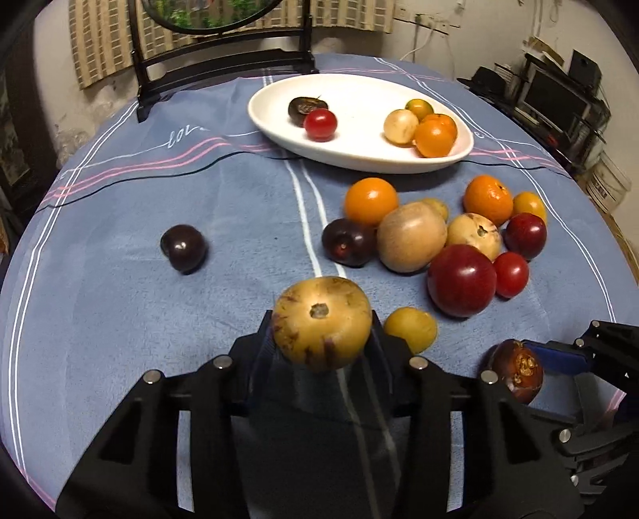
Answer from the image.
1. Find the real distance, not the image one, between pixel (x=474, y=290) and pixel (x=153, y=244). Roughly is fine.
approx. 204 millimeters
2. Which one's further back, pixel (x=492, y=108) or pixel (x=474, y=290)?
pixel (x=492, y=108)
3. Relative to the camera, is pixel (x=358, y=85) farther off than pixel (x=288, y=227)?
yes
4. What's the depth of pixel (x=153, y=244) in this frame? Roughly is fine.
approx. 150 millimeters
